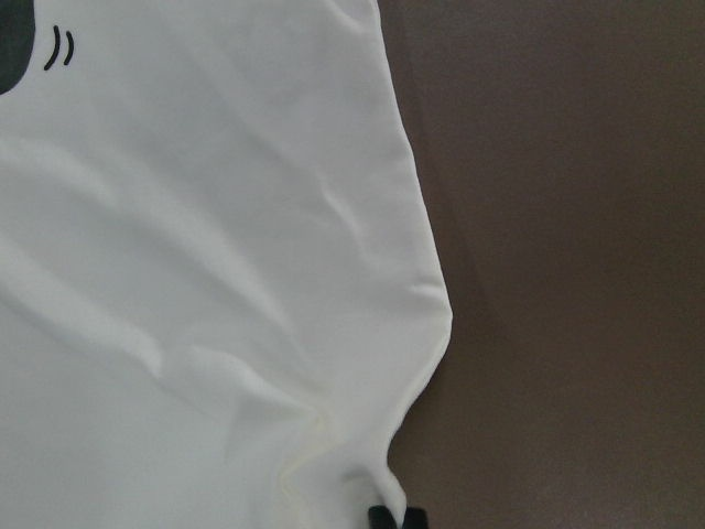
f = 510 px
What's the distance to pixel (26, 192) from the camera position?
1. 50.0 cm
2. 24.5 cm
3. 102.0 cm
2
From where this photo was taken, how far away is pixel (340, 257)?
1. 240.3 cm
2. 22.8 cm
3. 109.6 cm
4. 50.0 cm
2
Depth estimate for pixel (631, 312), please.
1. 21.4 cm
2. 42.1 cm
1
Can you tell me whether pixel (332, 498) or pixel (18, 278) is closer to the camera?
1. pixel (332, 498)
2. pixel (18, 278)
1
